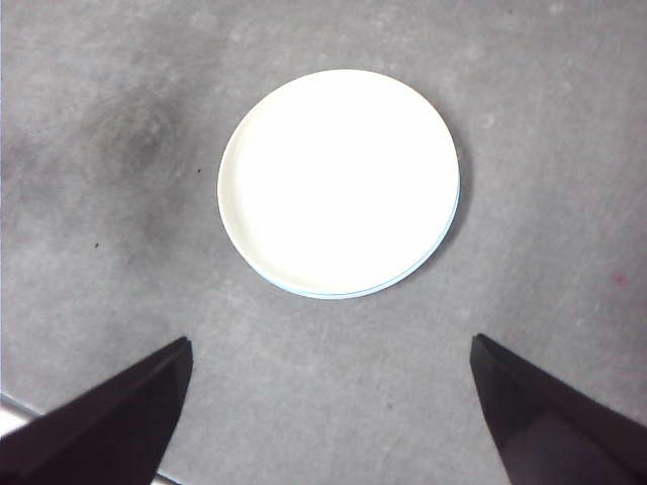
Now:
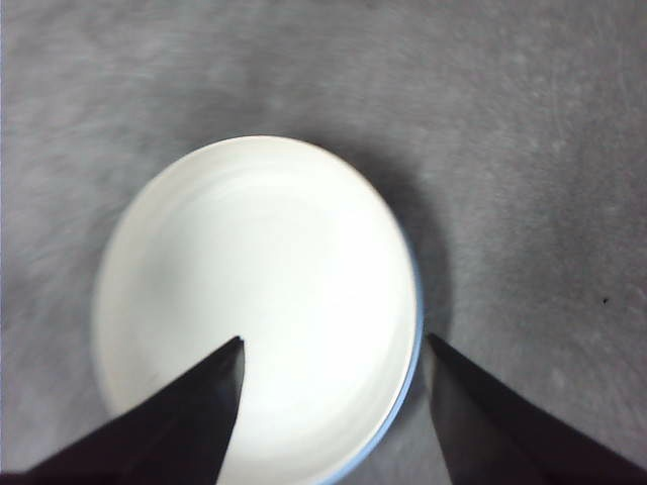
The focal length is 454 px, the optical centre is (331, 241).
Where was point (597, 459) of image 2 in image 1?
on the gripper
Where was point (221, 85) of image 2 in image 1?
[195, 24]
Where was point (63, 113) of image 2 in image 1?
[65, 36]
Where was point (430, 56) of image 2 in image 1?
[330, 17]
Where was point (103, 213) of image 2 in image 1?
[98, 99]
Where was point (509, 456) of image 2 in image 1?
on the gripper
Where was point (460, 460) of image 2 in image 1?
on the gripper
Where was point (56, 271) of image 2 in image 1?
[55, 136]
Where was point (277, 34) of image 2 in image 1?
out of view
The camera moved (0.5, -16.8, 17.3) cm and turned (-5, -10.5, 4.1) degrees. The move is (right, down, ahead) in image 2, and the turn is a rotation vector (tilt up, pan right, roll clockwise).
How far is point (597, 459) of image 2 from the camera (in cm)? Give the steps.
Same point in image 1: it moves with the camera, so can't triangulate
Depth ≈ 6.8 cm
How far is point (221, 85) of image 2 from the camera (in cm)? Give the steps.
Same point in image 1: (195, 24)
Lens distortion: small
Corrected for the turn = (195, 24) rotated by (5, 10.5, -4.1) degrees = (261, -9)
Parallax in y = -9 − 85 = -94 px
Pixels from centre = -9 − 241 = -250 px
Depth = (focal length × move down − pixels from centre × move ahead) / parallax = (454 × (-16.8) − (-250) × 17.3) / (-94) = (-7627.2 − (-4325)) / (-94) = -3302.2 / (-94) = 35.1 cm
